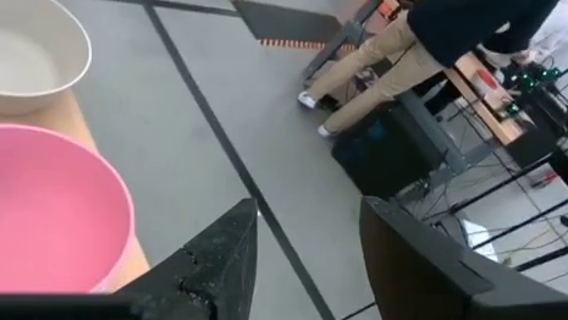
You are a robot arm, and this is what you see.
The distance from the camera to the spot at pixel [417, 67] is 2.08 m.
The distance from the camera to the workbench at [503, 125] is 2.19 m.
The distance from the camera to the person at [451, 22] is 1.85 m.
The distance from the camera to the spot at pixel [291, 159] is 2.30 m.
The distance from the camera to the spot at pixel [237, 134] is 2.14 m.
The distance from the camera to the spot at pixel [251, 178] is 2.01 m.
